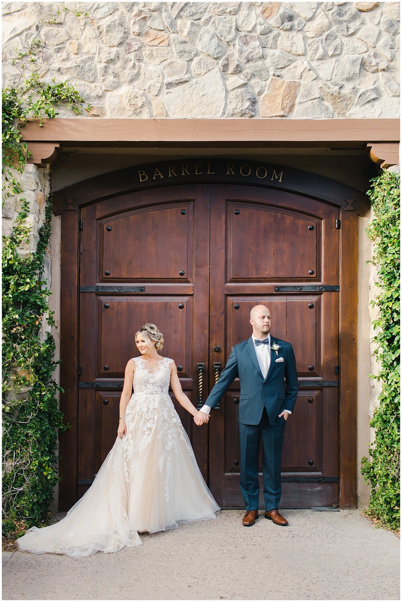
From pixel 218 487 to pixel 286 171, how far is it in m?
3.05

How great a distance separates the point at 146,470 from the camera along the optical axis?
3834mm

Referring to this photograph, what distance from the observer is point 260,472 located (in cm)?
450

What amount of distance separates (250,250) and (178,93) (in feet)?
5.00

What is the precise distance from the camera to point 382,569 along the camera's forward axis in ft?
10.8

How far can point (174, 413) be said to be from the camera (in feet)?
13.4

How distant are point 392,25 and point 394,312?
7.80ft

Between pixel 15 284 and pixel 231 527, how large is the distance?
106 inches

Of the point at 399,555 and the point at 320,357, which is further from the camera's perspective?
the point at 320,357

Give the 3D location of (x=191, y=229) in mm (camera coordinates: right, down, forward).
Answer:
(-86, -684, 4555)

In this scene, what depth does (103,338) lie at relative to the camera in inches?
179

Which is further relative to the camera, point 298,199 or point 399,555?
point 298,199

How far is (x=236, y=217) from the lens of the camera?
456 cm

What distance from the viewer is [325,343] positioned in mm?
4527

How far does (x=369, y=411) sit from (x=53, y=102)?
389cm

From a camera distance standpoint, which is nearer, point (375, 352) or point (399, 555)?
point (399, 555)

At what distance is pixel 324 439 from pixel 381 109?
296 centimetres

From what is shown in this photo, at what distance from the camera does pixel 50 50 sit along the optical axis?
3.95 metres

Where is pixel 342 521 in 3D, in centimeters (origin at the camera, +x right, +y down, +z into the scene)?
(123, 192, 416)

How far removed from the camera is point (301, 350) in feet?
14.9

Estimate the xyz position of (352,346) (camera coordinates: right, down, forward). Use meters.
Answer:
(1.43, 0.43, 4.50)
